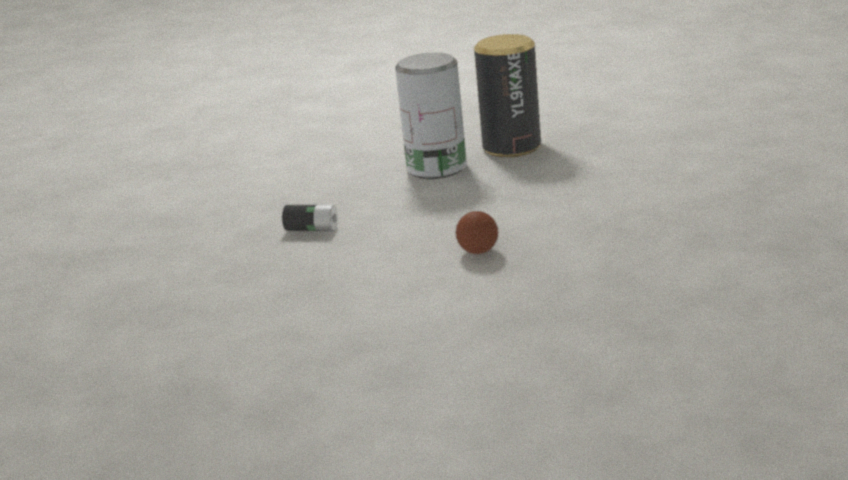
measured depth of the can at (x=508, y=95) = 4.3 ft
depth to the battery at (x=309, y=217) = 3.9 ft
range the ball at (x=477, y=232) to the battery at (x=309, y=217) = 0.6 ft
